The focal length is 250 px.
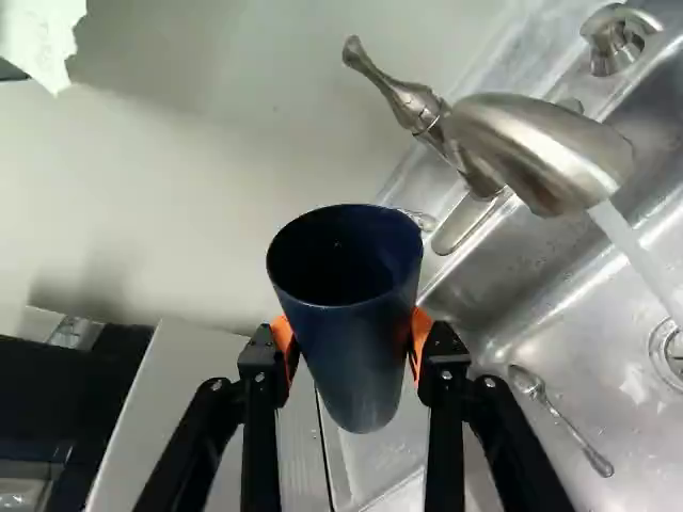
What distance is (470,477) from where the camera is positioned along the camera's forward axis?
279 millimetres

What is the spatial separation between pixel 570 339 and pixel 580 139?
0.414 meters

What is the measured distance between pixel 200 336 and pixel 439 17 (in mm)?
601

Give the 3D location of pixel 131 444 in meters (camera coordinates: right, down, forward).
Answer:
(-0.260, 0.212, 0.294)

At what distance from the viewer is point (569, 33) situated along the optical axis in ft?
1.109

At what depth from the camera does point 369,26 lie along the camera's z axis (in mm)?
317

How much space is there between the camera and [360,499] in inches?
14.15

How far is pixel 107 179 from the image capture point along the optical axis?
35.2 cm

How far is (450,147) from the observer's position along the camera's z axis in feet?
0.965

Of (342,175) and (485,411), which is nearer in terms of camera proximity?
(485,411)

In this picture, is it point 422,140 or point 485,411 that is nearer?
point 485,411

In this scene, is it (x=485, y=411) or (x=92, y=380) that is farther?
(x=92, y=380)

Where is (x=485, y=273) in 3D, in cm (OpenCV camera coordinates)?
(20.9, 1.3, 39.8)

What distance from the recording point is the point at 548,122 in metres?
0.129

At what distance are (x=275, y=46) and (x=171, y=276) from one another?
1.329 ft

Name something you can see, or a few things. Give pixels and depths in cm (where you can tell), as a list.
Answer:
- dark blue cup [358, 320]
- spoon [560, 419]: 38.1 cm
- sink [534, 309]: 43.8 cm

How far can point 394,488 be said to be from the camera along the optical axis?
32.5 centimetres

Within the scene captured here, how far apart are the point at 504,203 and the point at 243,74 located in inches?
14.99
